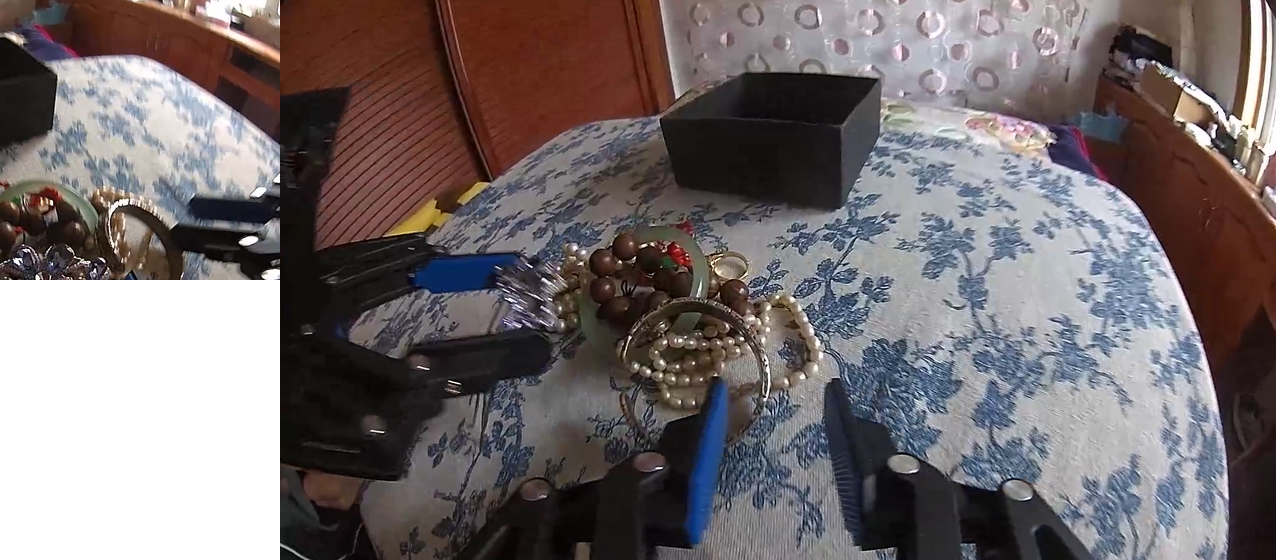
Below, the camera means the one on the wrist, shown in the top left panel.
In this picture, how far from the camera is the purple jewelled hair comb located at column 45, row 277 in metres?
Approximately 0.103 m.
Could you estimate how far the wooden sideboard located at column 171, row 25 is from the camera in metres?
Approximately 1.463 m.
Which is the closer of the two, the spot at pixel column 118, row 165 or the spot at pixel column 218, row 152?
The spot at pixel column 118, row 165.
